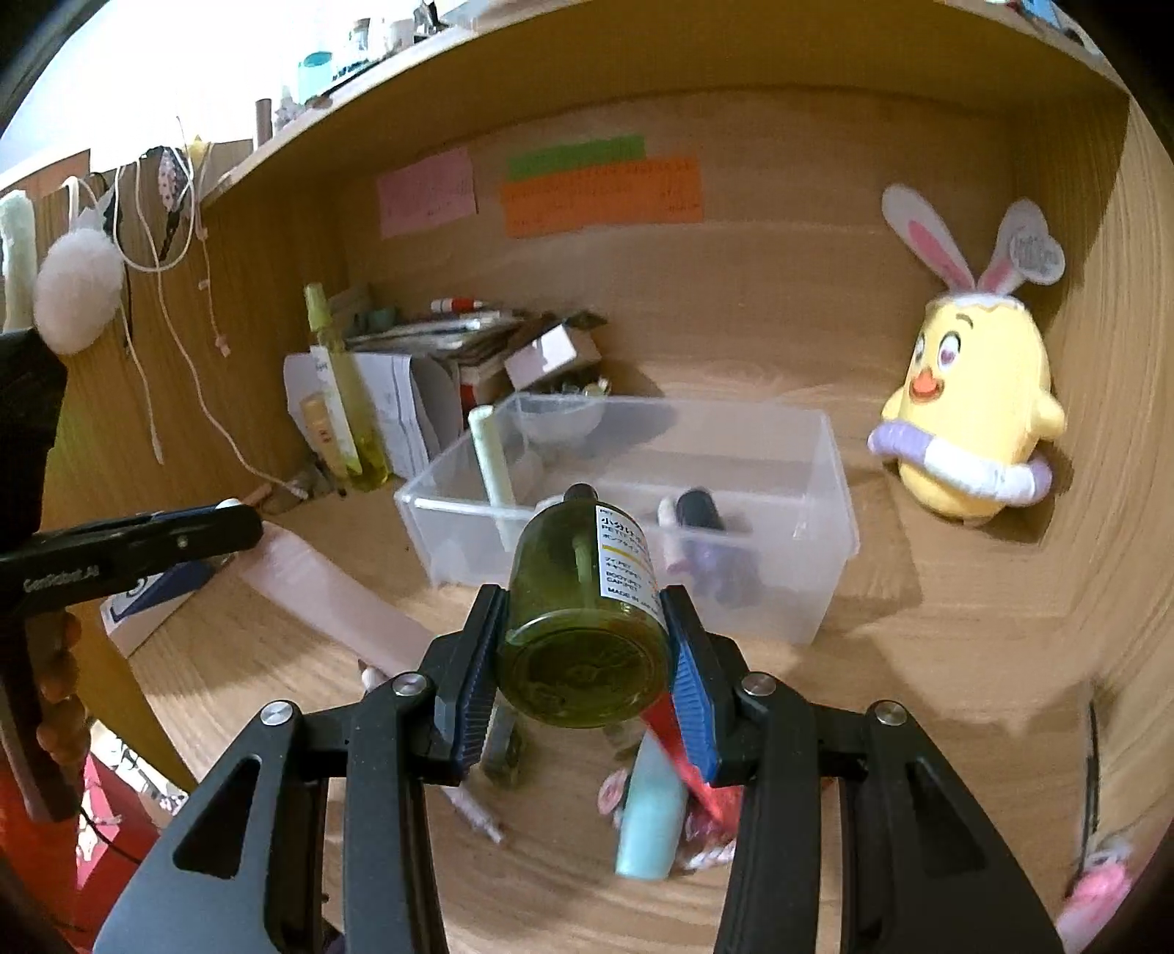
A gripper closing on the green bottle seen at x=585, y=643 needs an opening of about 3.6cm.
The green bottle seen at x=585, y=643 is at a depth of 9.2cm.
